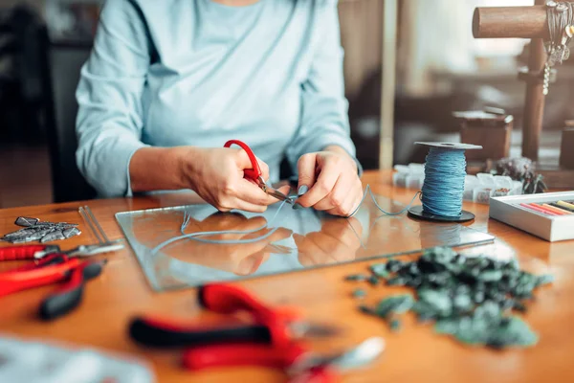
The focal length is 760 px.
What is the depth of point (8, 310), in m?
0.492
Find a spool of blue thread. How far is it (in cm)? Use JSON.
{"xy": [444, 184], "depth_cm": 67.3}
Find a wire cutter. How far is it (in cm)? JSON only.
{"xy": [229, 330], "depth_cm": 43.2}
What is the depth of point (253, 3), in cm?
89.2
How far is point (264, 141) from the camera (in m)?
0.897
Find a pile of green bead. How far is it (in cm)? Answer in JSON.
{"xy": [459, 296], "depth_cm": 48.7}
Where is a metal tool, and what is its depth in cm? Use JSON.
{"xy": [285, 358], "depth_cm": 42.5}
